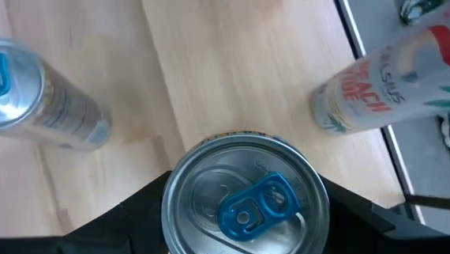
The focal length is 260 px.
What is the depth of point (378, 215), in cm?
6.7
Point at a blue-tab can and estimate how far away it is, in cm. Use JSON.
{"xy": [245, 202], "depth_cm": 7.8}
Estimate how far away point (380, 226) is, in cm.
6.2
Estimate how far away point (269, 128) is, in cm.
24.4
